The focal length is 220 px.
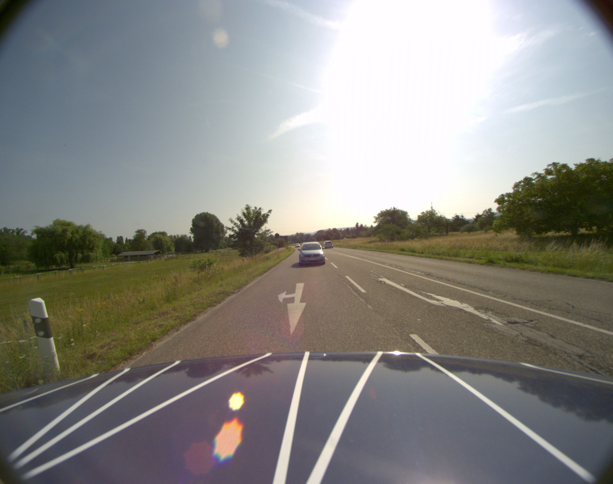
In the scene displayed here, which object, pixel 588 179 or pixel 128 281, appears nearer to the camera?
pixel 588 179

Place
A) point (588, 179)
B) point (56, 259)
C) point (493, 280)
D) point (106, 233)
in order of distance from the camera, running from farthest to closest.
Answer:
1. point (106, 233)
2. point (56, 259)
3. point (588, 179)
4. point (493, 280)

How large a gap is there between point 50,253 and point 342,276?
7906 centimetres

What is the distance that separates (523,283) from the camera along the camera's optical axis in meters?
6.85

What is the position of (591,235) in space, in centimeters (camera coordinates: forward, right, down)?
(1883, 2480, -78)

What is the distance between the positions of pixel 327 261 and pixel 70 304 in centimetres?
1942

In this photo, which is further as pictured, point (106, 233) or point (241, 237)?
point (106, 233)

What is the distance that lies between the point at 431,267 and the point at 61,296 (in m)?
30.6

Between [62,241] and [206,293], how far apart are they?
245ft

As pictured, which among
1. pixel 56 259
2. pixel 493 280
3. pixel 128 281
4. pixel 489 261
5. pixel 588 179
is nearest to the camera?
pixel 493 280

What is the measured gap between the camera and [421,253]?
18878 mm

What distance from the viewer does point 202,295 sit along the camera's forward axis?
8.16 m

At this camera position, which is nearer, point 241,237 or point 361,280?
point 361,280

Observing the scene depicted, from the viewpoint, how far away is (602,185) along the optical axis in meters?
17.8

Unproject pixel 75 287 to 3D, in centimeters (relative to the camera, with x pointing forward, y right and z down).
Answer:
(2562, -2760, 506)

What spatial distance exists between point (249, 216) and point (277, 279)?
15.5 m

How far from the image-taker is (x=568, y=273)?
825cm

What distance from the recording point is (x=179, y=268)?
4071cm

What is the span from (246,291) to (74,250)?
77.4 m

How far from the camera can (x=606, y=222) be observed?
1842cm

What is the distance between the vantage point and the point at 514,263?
10723mm

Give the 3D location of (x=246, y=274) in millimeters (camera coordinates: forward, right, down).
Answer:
(13088, -3712, 1834)

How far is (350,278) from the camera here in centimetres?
955
